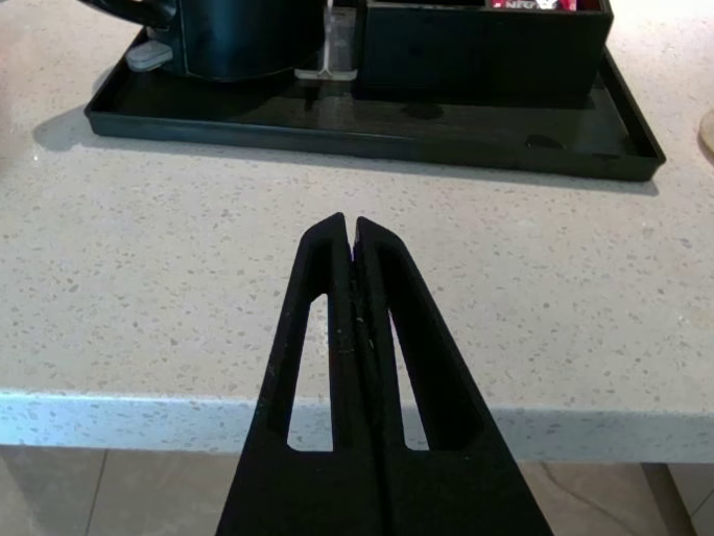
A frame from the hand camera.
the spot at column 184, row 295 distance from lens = 13.0 inches
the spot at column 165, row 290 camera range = 13.0 inches
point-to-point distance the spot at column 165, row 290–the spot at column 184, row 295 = 0.4 inches
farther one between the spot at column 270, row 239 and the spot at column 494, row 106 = The spot at column 494, row 106
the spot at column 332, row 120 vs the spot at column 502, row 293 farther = The spot at column 332, row 120
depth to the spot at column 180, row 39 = 18.2 inches
